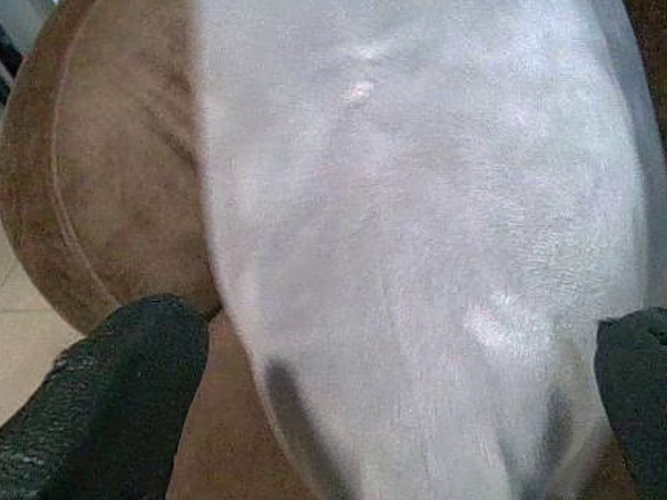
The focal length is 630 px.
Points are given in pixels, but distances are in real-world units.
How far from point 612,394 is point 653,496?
1.6cm

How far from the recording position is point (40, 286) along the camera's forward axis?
2.055 feet

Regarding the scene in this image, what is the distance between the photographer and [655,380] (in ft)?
0.275

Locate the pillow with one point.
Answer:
(429, 253)

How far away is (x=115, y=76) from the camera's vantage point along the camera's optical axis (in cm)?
63.7

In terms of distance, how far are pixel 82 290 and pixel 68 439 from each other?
1.987ft

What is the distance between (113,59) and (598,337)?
633 mm

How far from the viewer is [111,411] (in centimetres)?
6.8

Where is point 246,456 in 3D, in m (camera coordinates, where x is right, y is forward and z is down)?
(-0.078, 0.561, 0.187)

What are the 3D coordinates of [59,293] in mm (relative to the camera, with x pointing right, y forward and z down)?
(-273, 628, 44)

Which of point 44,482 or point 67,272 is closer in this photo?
point 44,482

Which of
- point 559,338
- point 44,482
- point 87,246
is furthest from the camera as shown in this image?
point 87,246

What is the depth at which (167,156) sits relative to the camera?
26.12 inches

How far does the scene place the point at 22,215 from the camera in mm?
608

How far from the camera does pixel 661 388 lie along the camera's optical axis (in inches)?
3.25

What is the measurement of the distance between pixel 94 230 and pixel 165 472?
56.8cm

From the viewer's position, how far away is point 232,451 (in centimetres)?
57.0
